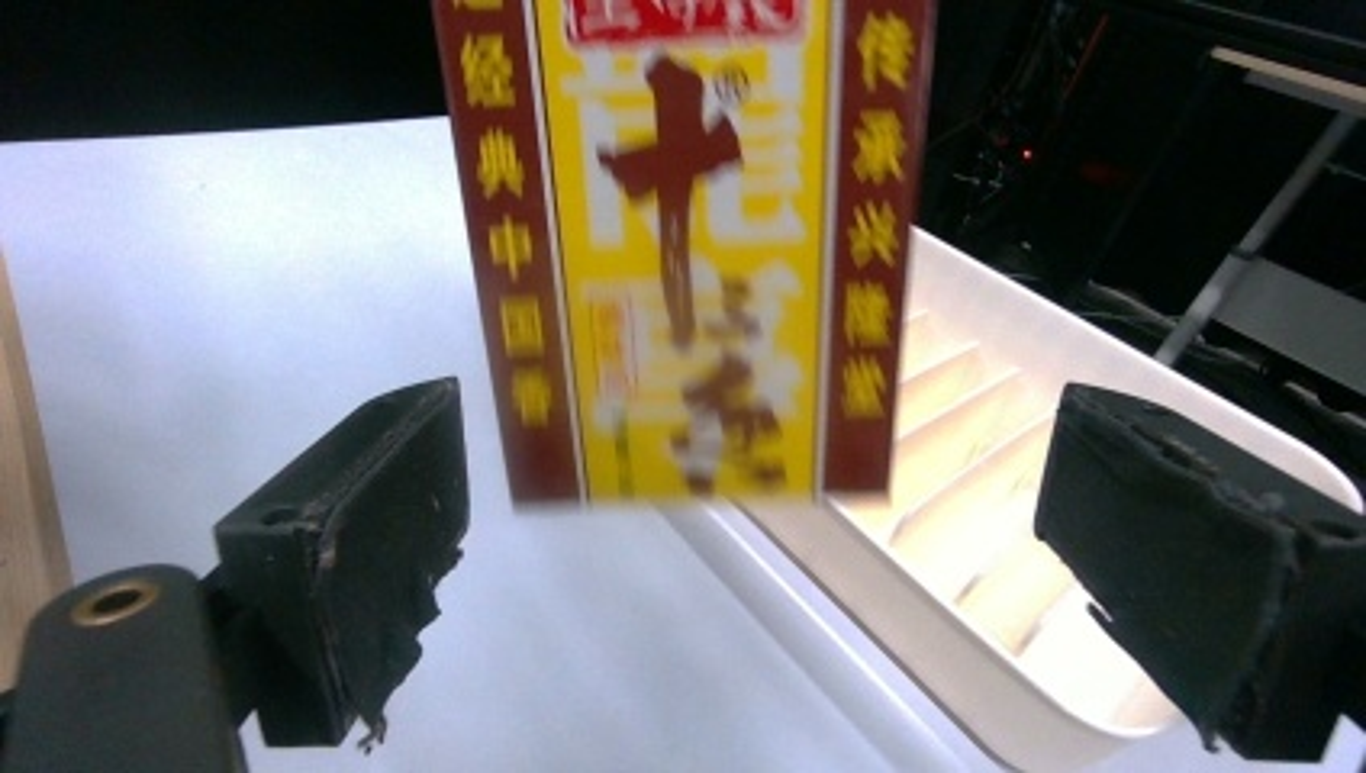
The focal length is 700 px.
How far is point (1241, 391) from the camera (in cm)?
170.4
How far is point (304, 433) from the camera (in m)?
0.299
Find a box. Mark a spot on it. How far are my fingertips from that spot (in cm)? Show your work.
Where the fingertips would meet: pixel (737, 426), depth ≈ 11.2 cm
Box: pixel (691, 133), depth ≈ 7.6 cm
Forward = object depth − fingertip depth = 7.6 − 11.2 = -3.6 cm
Right of the fingertips ≈ -0.8 cm
Down from the fingertips ≈ -3.4 cm
Straight-line distance = √(forward² + right² + down²) = √((-3.6)² + (-0.8)² + (-3.4)²) = 5.0 cm
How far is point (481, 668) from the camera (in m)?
0.233
